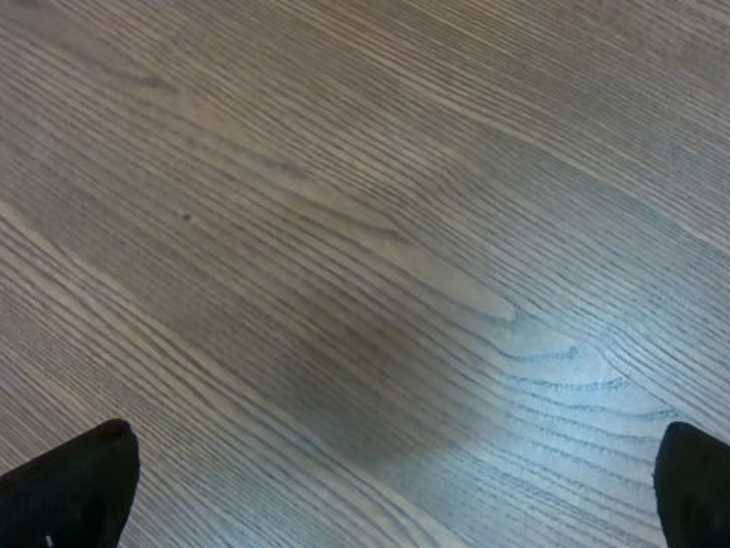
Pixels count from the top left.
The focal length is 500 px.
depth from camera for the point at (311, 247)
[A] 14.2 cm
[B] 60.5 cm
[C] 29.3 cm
[C] 29.3 cm
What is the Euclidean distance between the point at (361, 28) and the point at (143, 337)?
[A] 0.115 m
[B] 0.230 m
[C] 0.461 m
[B] 0.230 m
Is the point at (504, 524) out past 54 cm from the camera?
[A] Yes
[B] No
[B] No
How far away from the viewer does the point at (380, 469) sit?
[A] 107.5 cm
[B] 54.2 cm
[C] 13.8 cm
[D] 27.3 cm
[D] 27.3 cm
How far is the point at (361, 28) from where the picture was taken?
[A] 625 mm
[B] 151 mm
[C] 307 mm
[C] 307 mm
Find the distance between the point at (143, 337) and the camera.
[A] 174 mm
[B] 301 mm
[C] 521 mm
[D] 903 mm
[B] 301 mm
